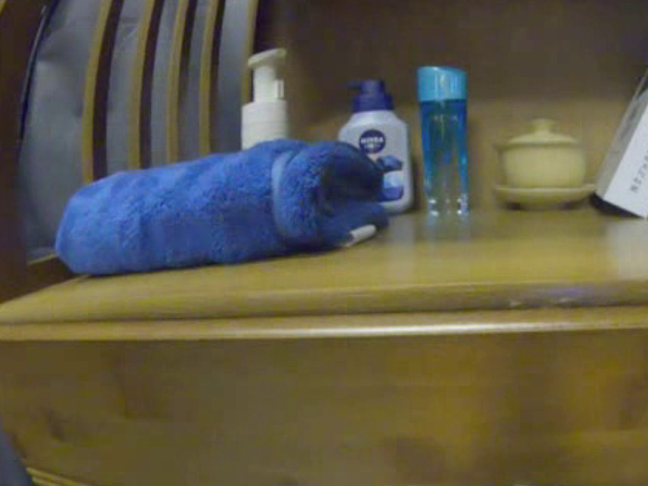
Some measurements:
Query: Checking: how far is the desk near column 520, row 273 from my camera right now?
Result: Roughly 15.0 cm.
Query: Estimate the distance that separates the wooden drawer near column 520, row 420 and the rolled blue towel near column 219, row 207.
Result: I'd say 17.4 cm.
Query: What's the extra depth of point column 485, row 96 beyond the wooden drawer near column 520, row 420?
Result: By about 34.3 cm.
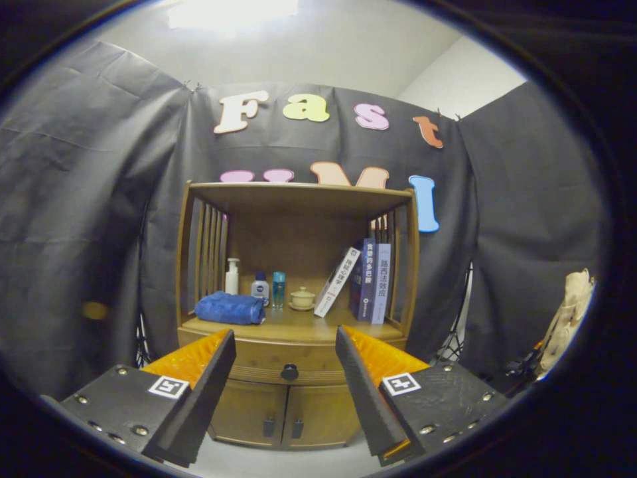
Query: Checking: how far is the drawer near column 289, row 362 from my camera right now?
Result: Roughly 40.8 cm.
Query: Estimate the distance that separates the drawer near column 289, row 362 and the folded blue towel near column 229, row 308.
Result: I'd say 21.2 cm.
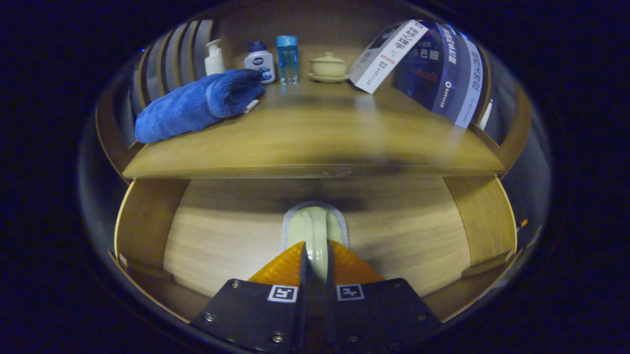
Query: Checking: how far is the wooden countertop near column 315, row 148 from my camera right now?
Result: Roughly 11.6 cm.
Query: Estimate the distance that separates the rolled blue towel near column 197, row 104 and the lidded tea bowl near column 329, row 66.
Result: I'd say 23.8 cm.
